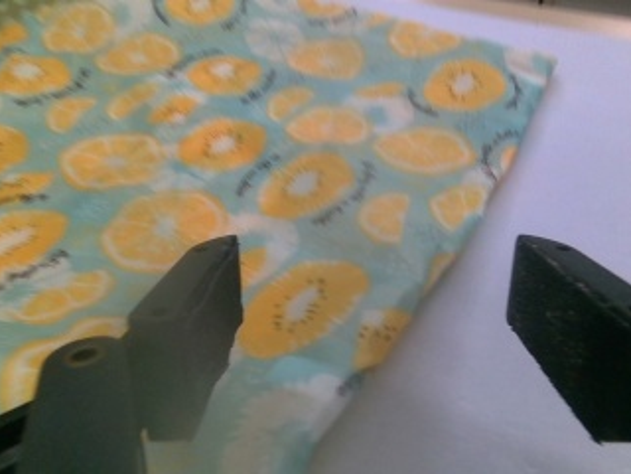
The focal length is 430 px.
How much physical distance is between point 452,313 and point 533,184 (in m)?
0.09

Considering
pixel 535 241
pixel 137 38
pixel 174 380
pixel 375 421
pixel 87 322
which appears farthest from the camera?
pixel 137 38

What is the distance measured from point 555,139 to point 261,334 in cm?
18.5

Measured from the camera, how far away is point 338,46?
29.3cm

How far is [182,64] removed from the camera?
288mm

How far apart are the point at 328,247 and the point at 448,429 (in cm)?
7.8

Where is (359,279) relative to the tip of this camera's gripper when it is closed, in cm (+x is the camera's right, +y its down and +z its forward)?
(0.2, 0.7, 4.5)

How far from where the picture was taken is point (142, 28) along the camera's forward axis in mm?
310

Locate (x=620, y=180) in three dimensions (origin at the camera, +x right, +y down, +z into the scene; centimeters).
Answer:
(14.7, -2.7, 19.7)

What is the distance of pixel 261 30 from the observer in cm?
31.0

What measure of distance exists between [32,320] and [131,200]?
0.07 metres

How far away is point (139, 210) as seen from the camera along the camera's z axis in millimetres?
200

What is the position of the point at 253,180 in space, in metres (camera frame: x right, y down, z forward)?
(-0.030, -0.027, 0.210)

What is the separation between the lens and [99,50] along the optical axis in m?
0.30

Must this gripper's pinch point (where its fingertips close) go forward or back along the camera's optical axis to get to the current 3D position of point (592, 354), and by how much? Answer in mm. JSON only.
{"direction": "back", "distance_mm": 41}

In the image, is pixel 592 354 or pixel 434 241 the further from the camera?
pixel 434 241

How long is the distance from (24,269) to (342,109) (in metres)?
0.17

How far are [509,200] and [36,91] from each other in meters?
0.28

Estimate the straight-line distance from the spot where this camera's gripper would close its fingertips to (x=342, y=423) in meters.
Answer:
0.06

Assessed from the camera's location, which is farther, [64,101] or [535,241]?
[64,101]

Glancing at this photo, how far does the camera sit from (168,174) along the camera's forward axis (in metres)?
0.22

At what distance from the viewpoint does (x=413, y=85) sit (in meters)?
0.26

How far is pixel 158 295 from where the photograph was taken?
0.07 m

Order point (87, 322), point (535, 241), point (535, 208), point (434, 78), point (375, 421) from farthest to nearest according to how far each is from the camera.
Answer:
point (434, 78), point (535, 208), point (87, 322), point (375, 421), point (535, 241)

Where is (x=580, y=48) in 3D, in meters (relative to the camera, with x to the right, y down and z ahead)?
(0.183, -0.130, 0.284)

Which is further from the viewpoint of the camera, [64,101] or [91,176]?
[64,101]

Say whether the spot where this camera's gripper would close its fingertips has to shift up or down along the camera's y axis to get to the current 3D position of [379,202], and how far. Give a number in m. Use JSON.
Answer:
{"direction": "up", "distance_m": 0.024}
